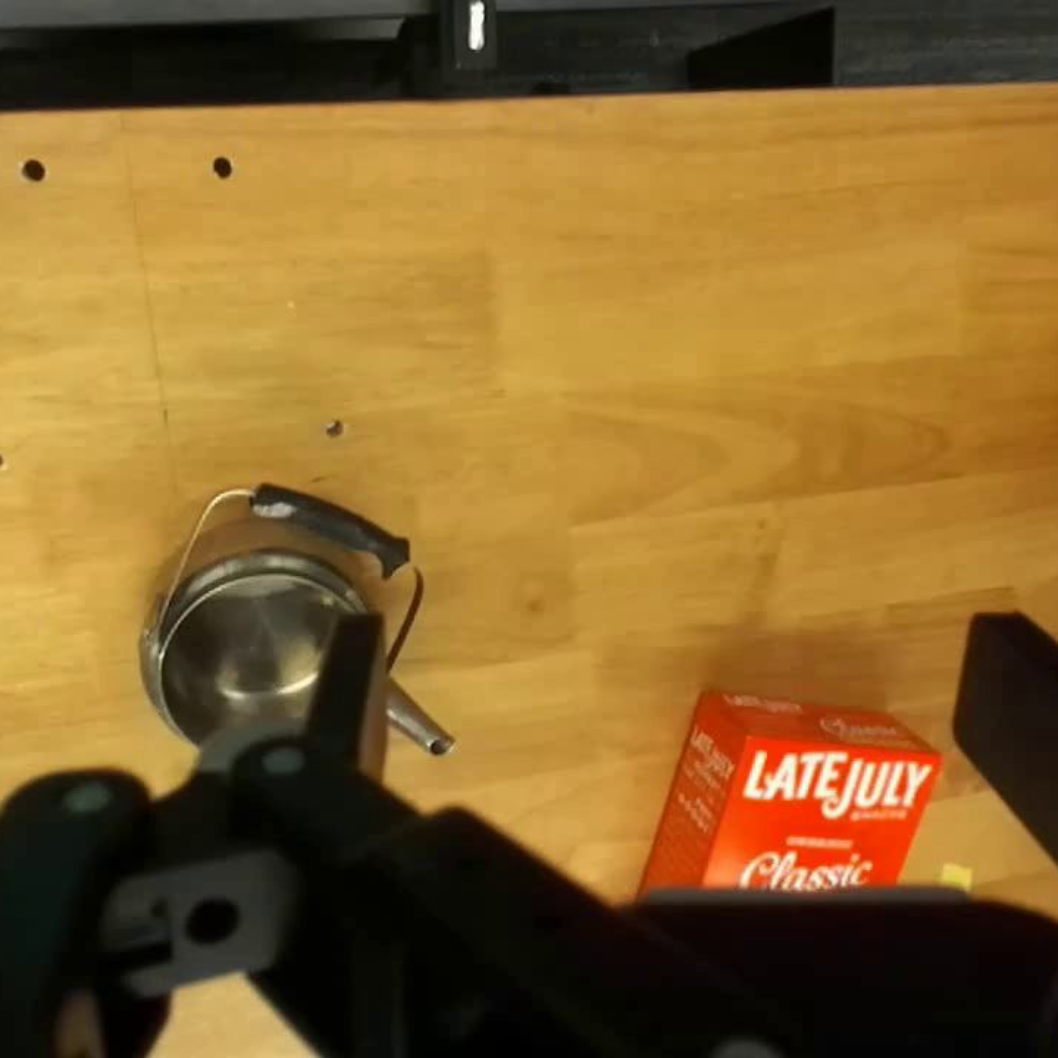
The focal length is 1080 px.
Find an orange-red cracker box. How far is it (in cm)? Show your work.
Position in the image: (801, 788)
Endpoints: (670, 790), (917, 823)
Span in pixels = √((917 − 670)² + (823 − 790)²) = 249 px
True span ≈ 14.3 cm
Depth = focal length × true span / span in pixels = 1080 × 14.3 / 249 = 62.0 cm
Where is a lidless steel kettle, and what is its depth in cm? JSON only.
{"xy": [291, 563], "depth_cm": 48.7}
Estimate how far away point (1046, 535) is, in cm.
65.6
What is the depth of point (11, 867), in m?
0.096
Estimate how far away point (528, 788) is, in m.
0.625
